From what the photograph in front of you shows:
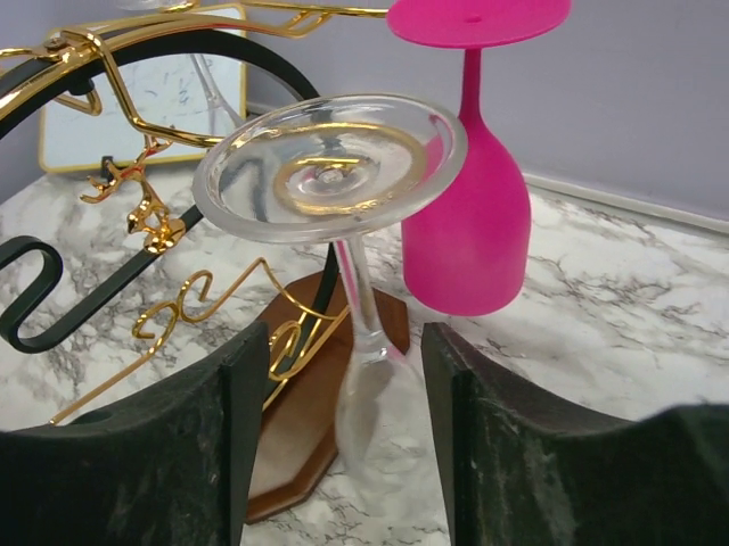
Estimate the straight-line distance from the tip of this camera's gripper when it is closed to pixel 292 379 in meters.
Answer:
0.239

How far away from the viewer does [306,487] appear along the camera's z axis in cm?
31.7

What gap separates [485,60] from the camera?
46.1 centimetres

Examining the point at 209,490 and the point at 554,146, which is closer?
the point at 209,490

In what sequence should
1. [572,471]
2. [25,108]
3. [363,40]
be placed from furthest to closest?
[363,40]
[25,108]
[572,471]

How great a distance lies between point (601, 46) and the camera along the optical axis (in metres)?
0.393

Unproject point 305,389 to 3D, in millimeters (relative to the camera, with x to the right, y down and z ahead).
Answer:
(-49, 93, 364)

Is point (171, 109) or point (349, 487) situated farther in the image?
point (171, 109)

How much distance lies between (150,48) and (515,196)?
189 mm

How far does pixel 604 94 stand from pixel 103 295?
44.8cm

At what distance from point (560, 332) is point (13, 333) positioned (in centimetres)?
36.8

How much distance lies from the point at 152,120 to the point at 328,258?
391 mm

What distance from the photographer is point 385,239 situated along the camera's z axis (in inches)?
18.81

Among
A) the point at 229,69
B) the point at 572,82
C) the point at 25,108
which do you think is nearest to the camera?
the point at 25,108

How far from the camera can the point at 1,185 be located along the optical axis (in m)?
0.639

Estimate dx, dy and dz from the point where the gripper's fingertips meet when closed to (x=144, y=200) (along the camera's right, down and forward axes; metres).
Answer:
(-0.092, -0.051, 0.049)

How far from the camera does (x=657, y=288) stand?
1.294ft

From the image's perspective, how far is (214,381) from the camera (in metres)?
0.095

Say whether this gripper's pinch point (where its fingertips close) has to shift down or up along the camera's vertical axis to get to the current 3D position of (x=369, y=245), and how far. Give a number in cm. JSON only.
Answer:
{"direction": "up", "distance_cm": 5.0}

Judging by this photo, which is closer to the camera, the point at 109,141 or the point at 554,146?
the point at 554,146

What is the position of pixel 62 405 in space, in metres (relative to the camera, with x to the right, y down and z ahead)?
(-0.275, 0.118, 0.400)

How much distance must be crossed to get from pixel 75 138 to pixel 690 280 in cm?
74.3

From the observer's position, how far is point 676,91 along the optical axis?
387 mm

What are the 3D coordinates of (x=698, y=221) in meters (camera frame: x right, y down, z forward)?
(0.327, -0.053, 0.435)

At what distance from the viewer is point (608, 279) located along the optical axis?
1.336 feet

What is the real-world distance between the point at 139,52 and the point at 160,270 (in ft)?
1.189

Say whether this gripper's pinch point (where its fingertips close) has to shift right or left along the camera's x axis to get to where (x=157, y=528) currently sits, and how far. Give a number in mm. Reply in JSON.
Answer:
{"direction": "left", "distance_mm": 26}
